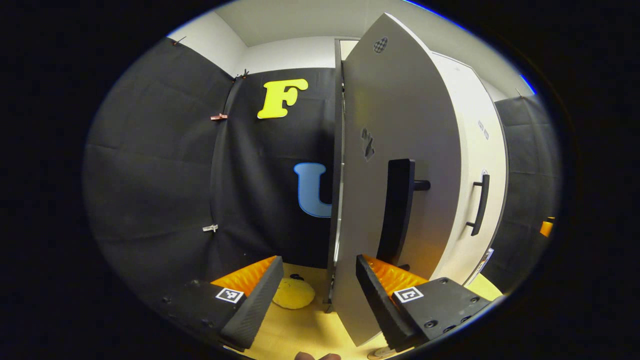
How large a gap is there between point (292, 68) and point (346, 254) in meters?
1.206

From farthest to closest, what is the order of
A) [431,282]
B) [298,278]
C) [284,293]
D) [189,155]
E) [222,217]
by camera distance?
[222,217] → [298,278] → [189,155] → [284,293] → [431,282]

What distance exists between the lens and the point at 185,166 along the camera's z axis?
0.586m

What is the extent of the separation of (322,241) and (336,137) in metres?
0.725

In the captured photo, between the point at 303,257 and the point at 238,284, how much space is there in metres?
0.921

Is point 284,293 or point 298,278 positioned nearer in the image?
point 284,293

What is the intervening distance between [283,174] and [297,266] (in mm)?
648

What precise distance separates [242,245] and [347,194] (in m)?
0.885

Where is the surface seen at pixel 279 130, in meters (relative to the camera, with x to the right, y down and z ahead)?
(-0.224, -0.333, 0.842)

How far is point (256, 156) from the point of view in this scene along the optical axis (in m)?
0.849

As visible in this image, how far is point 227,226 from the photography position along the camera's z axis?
842 millimetres

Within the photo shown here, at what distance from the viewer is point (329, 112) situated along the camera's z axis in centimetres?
82.6

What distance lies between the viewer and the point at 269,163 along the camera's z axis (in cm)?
85.4

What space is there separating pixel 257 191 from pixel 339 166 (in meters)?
0.664

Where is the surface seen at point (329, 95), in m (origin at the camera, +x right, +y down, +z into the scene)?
(0.062, -0.586, 0.821)

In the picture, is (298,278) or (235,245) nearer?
(298,278)

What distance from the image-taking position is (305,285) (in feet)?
1.865

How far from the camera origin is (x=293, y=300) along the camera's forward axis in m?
0.483

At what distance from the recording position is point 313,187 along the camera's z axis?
0.855 metres

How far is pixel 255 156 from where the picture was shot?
0.849 m

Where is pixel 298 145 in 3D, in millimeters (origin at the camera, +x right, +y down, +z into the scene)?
(-112, -224, 845)

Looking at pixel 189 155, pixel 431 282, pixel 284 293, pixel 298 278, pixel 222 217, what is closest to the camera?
pixel 431 282

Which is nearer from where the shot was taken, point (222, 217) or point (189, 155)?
point (189, 155)
